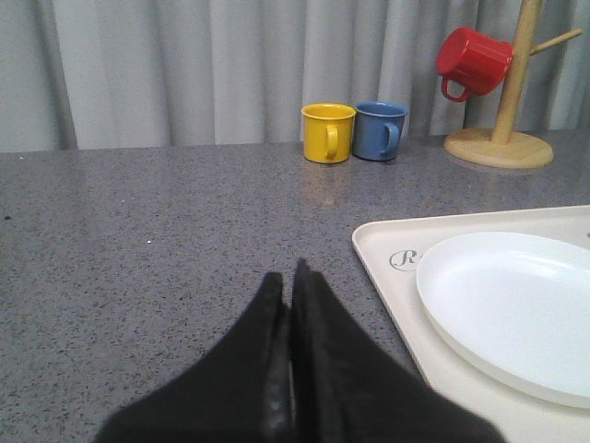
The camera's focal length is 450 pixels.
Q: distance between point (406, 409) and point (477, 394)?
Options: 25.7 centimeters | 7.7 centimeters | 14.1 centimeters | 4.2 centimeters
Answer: 25.7 centimeters
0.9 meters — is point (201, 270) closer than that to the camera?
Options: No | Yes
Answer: Yes
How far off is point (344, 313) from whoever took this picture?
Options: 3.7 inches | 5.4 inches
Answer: 3.7 inches
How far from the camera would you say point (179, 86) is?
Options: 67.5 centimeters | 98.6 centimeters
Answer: 67.5 centimeters
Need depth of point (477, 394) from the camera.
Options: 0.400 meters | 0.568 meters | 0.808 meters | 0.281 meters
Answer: 0.281 meters
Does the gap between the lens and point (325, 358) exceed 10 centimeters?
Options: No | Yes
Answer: No
